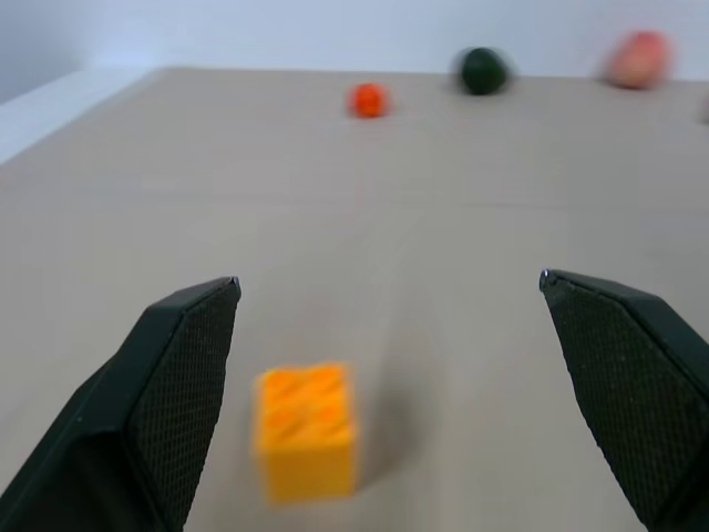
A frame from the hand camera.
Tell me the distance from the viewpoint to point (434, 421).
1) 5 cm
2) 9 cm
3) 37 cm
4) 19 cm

4

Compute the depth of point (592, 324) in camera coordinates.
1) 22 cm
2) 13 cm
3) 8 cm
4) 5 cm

3

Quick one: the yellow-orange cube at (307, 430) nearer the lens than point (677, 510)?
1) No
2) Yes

1

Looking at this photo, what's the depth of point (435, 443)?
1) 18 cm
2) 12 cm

1

